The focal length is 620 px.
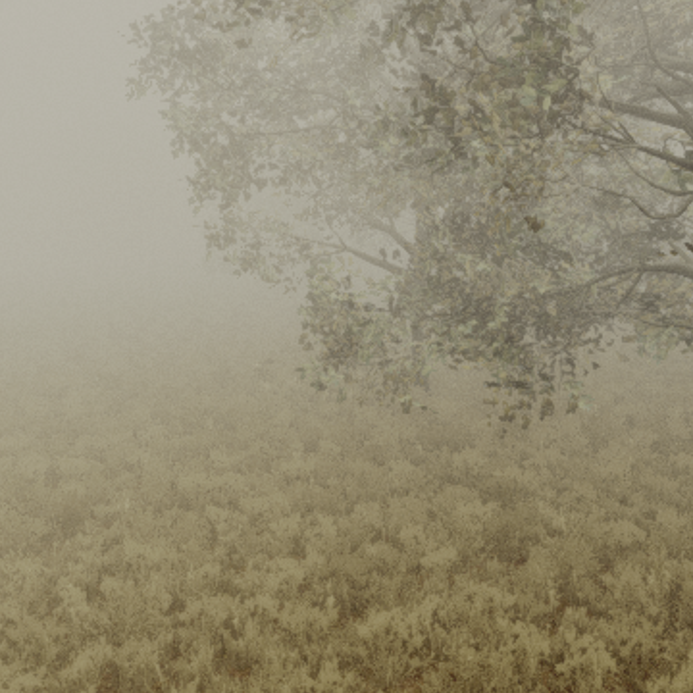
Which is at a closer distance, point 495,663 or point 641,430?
point 495,663

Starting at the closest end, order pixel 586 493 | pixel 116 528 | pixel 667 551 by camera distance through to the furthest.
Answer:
pixel 667 551, pixel 116 528, pixel 586 493

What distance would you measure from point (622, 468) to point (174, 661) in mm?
8031

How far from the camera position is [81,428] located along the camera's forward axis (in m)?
13.7

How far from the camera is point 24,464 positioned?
11343 millimetres

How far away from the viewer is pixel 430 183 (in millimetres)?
11492

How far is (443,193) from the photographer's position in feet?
38.7

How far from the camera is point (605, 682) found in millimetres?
7028

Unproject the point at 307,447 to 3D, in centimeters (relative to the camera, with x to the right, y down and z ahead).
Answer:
(-88, 203, 1353)

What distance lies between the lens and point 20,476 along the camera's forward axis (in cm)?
1071

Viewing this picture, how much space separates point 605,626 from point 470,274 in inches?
216

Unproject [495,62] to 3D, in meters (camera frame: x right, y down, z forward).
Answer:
(1.73, -3.33, 6.85)

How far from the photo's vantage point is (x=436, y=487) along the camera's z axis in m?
11.2

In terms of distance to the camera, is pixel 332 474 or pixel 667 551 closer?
pixel 667 551

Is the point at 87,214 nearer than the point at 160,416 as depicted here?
No

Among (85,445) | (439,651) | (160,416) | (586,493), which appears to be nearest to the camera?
(439,651)

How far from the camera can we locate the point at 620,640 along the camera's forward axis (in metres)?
7.24

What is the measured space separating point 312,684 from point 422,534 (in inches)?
124

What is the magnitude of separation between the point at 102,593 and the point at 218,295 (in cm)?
3251
